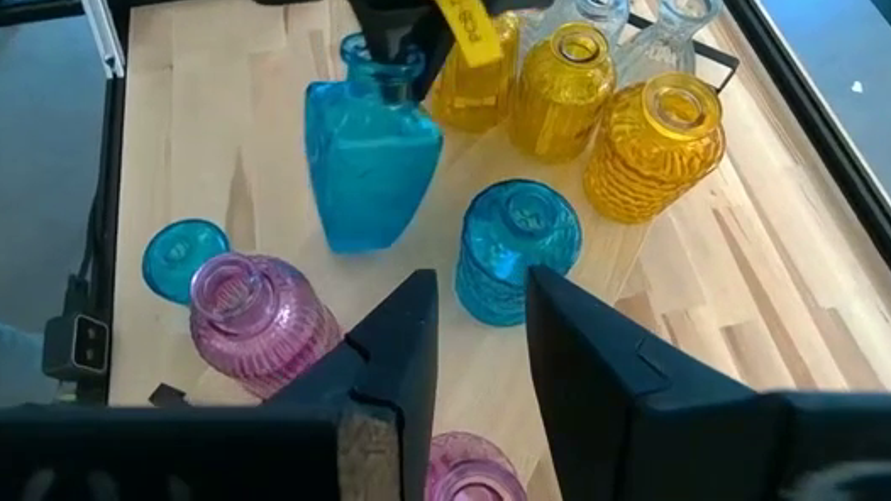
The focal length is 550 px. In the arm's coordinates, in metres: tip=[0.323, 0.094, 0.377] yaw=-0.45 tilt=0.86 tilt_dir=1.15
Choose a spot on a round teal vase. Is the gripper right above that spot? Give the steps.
Round teal vase: at (515, 246)
Going straight down, the gripper lands at: (463, 428)
Offset right in the picture ≈ 0.027 m
Offset up in the picture ≈ 0.077 m
Picture right, in the arm's axes = (cos(yaw), sin(yaw)) = (cos(-0.45), sin(-0.45)) = (0.900, -0.435)
Picture up, in the arm's axes = (-sin(yaw), cos(yaw)) = (0.435, 0.900)
Move = offset right × picture right + offset up × picture up = 0.027 × (0.900, -0.435) + 0.077 × (0.435, 0.900) = (0.058, 0.058) m
New position = tip + move = (0.323, 0.094) + (0.058, 0.058) = (0.381, 0.152) m
Distance to move = √(0.058² + 0.058²) = 0.082 m
Lined up (within 0.02 m)? 0.082 ≥ 0.02, so no
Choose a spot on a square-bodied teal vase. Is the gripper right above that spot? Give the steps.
Square-bodied teal vase: at (370, 170)
Going straight down, the gripper lands at: (463, 428)
Offset right in the picture ≈ -0.049 m
Offset up in the picture ≈ 0.125 m
Picture right, in the arm's axes = (cos(yaw), sin(yaw)) = (cos(-0.45), sin(-0.45)) = (0.900, -0.435)
Picture up, in the arm's axes = (-sin(yaw), cos(yaw)) = (0.435, 0.900)
Move = offset right × picture right + offset up × picture up = -0.049 × (0.900, -0.435) + 0.125 × (0.435, 0.900) = (0.010, 0.134) m
New position = tip + move = (0.323, 0.094) + (0.010, 0.134) = (0.333, 0.228) m
Distance to move = √(0.010² + 0.134²) = 0.134 m
Lined up (within 0.02 m)? 0.134 ≥ 0.02, so no
